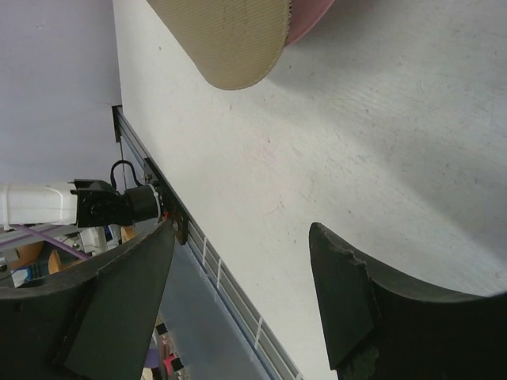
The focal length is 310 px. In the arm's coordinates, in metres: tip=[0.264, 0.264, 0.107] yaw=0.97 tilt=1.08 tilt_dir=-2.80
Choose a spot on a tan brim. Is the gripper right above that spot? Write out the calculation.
Tan brim: at (233, 39)
Spot straight below the gripper: (364, 194)
Gap right in the picture: about -0.015 m
Gap up in the picture: about 0.084 m
Picture right, in the arm's axes = (cos(yaw), sin(yaw)) = (cos(0.97), sin(0.97)) = (0.565, 0.825)
Picture up, in the arm's axes = (-sin(yaw), cos(yaw)) = (-0.825, 0.565)
Move = gap right * picture right + gap up * picture up = -0.015 * (0.565, 0.825) + 0.084 * (-0.825, 0.565) = (-0.078, 0.035) m
Target = tip + move = (0.264, 0.264) + (-0.078, 0.035) = (0.186, 0.299) m
Length of the move = sqrt((-0.078)^2 + 0.035^2) = 0.085 m
Lined up (within 0.02 m)? 0.085 >= 0.02, so no
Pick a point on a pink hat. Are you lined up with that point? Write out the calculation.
Pink hat: at (306, 11)
Spot straight below the gripper: (364, 194)
Gap right in the picture: about 0.005 m (as if seen from straight overhead; perspective puts the point's pixel left of the landing spot)
Gap up in the picture: about 0.094 m
Picture right, in the arm's axes = (cos(yaw), sin(yaw)) = (cos(0.97), sin(0.97)) = (0.565, 0.825)
Picture up, in the arm's axes = (-sin(yaw), cos(yaw)) = (-0.825, 0.565)
Move = gap right * picture right + gap up * picture up = 0.005 * (0.565, 0.825) + 0.094 * (-0.825, 0.565) = (-0.075, 0.057) m
Target = tip + move = (0.264, 0.264) + (-0.075, 0.057) = (0.189, 0.321) m
Length of the move = sqrt((-0.075)^2 + 0.057^2) = 0.094 m
Lined up (within 0.02 m)? 0.094 >= 0.02, so no
